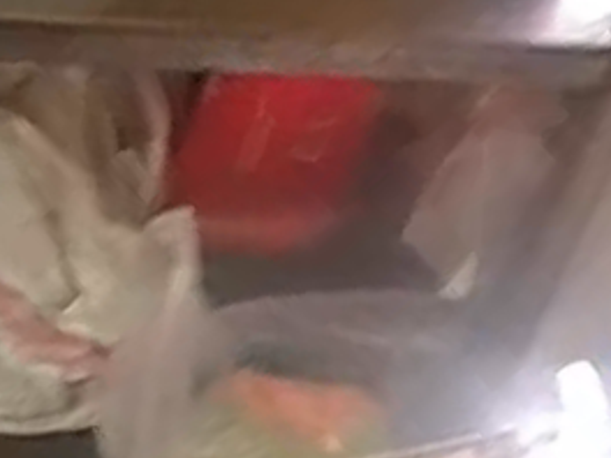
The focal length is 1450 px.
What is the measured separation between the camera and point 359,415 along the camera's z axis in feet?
4.113

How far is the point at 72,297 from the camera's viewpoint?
50.00 inches

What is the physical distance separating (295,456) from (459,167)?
31.1 centimetres

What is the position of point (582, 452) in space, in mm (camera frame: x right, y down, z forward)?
(198, 163, 1095)

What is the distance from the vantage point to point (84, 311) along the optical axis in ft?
4.304

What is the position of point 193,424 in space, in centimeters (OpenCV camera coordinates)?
(-9.1, 15.9, 118.0)

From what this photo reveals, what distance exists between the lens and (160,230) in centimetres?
102.4

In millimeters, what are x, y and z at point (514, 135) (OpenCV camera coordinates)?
(173, -78, 1280)

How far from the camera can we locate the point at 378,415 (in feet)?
4.121

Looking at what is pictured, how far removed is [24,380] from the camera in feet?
4.402

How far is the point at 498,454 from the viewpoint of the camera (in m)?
1.150

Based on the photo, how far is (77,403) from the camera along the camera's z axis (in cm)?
133.3

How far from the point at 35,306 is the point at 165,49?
36.6 cm

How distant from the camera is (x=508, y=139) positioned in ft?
4.214
